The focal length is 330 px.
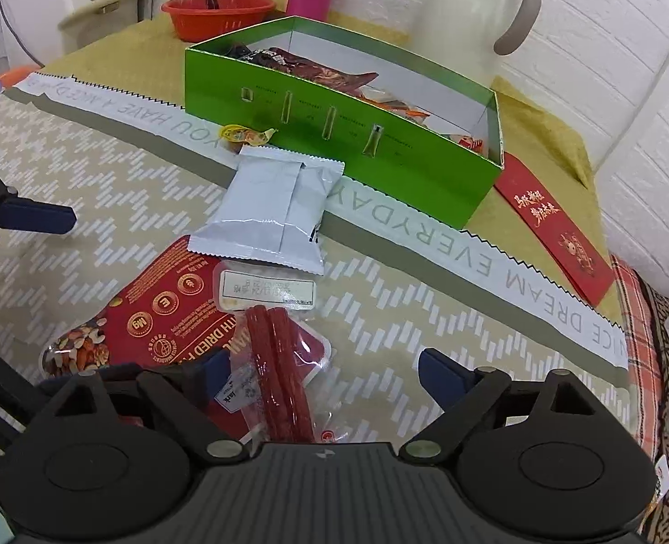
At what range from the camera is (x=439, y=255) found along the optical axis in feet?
0.78

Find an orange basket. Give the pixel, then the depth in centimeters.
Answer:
(217,15), 34.6 centimeters

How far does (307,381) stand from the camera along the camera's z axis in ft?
0.54

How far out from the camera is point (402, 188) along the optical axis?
25.2 centimetres

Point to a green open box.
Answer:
[348, 122]

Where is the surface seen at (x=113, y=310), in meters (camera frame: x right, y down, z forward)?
(-0.116, 0.021, 0.151)

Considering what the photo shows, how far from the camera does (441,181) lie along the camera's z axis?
0.766 ft

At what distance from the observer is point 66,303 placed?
0.500 feet

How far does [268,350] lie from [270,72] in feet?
0.64

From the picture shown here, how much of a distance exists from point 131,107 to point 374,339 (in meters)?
0.31

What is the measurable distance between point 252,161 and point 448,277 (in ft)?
0.52

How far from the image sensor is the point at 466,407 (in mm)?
71

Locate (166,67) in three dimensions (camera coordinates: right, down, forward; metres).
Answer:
(-0.209, -0.254, 0.328)

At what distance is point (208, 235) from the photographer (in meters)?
0.18

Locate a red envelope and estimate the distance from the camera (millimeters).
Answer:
[552, 226], 307 millimeters

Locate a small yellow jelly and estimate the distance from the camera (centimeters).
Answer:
(243,133), 24.3 centimeters

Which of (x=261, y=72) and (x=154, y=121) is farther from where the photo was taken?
(x=154, y=121)

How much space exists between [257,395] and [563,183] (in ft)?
1.54

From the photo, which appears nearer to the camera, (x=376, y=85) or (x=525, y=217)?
(x=525, y=217)

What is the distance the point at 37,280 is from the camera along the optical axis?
15.3 cm

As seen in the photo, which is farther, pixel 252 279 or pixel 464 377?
pixel 252 279

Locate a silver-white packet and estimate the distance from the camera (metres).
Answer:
(270,212), 0.189 metres
